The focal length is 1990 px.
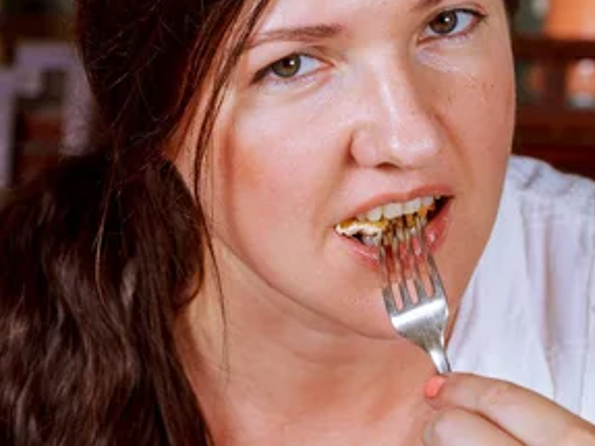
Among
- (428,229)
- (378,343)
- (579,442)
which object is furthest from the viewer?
(378,343)

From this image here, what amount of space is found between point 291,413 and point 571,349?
0.23 m

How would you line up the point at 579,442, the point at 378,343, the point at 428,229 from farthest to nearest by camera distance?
1. the point at 378,343
2. the point at 428,229
3. the point at 579,442

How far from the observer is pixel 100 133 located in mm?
1573

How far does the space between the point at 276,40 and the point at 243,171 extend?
9 centimetres

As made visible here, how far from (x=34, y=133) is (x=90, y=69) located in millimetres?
1042

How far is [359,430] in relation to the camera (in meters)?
1.58

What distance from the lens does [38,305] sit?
1.53 metres

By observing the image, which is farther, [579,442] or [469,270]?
[469,270]

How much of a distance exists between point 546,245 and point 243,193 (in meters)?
0.37

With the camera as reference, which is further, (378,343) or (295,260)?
(378,343)

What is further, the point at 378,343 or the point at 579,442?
the point at 378,343

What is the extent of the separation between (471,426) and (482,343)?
0.48m

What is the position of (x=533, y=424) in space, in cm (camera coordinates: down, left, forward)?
(11, -13, 108)

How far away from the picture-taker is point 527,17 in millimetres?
2803

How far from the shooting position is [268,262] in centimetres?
132

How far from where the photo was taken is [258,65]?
1262 millimetres

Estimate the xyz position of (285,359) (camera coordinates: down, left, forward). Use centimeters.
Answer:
(11, 1, 153)

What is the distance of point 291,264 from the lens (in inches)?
51.2

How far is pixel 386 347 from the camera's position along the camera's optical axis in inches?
60.5

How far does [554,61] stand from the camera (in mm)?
2320

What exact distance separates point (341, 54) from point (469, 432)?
0.95 feet

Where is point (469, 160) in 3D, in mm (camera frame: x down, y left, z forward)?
(-41, -113, 1297)
